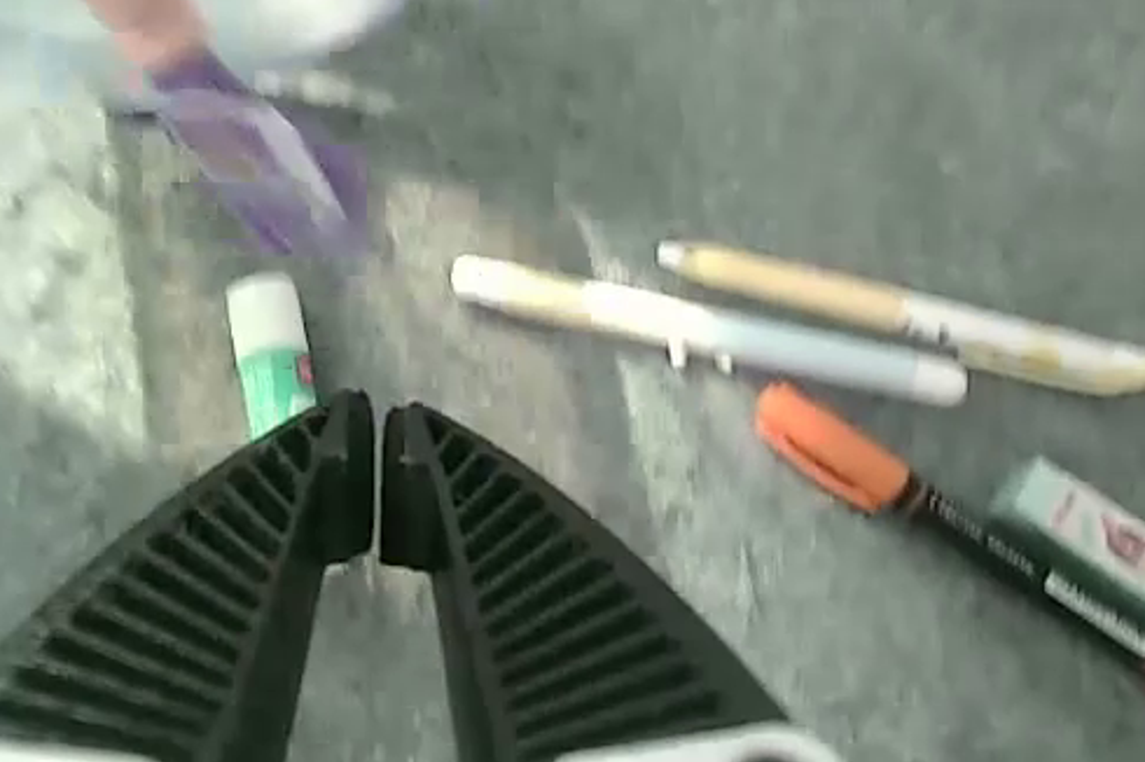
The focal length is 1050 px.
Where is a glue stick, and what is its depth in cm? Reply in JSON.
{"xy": [272, 356], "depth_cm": 28.3}
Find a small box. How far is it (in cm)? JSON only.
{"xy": [1052, 513], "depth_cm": 26.1}
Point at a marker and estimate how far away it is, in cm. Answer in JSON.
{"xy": [678, 326], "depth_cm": 29.4}
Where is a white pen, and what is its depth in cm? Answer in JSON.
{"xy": [989, 340], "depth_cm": 28.9}
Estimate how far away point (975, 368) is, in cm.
29.2
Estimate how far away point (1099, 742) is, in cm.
25.9
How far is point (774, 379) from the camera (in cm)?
29.3
